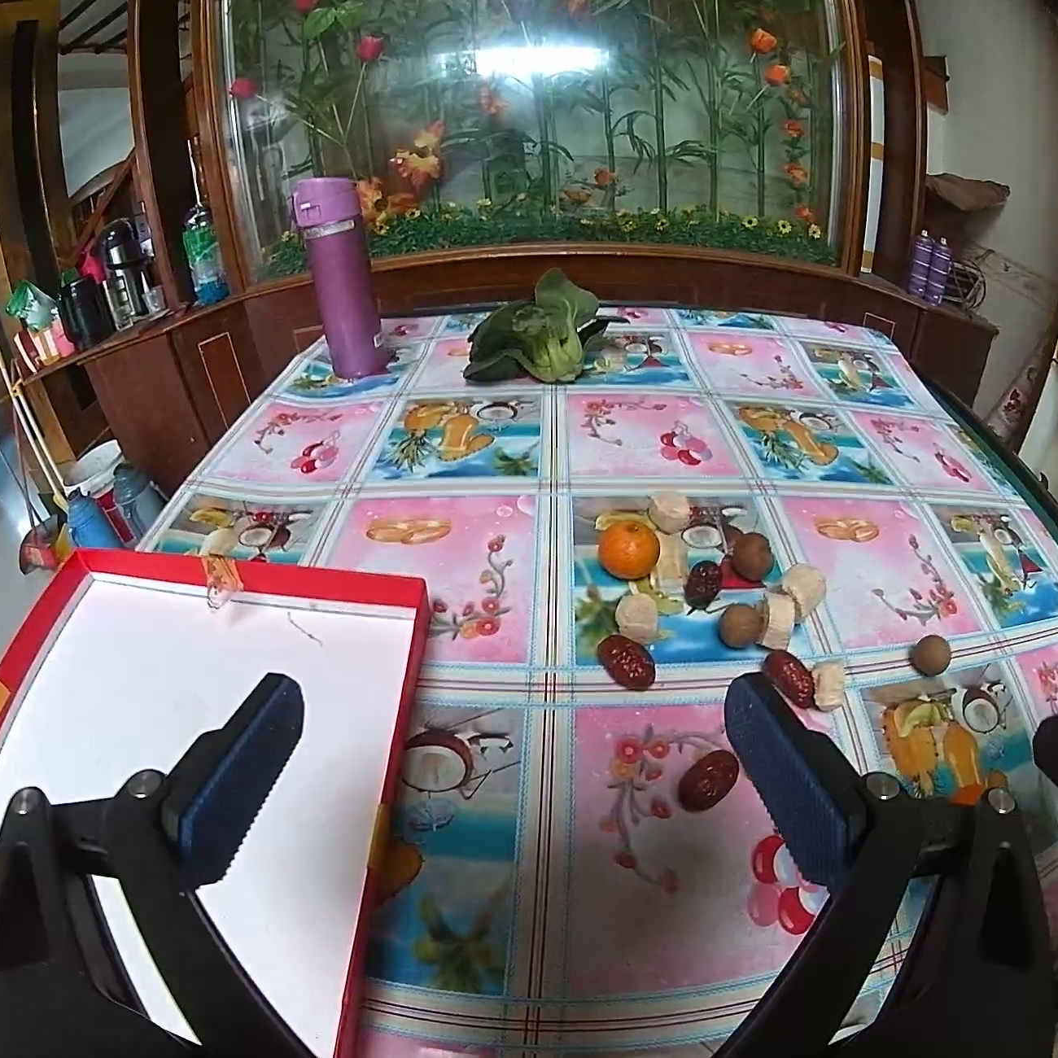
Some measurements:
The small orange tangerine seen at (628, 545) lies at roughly 250 mm from the camera.
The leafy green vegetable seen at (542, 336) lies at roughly 409 mm from the camera.
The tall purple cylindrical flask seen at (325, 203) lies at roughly 371 mm from the camera.
